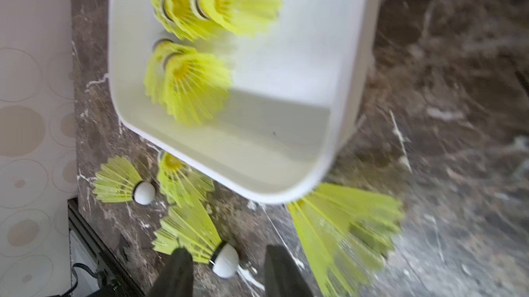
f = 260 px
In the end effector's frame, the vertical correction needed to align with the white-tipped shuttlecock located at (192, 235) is 11.9 centimeters down.
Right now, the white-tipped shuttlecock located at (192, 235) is 16.5 centimeters from the gripper tips.
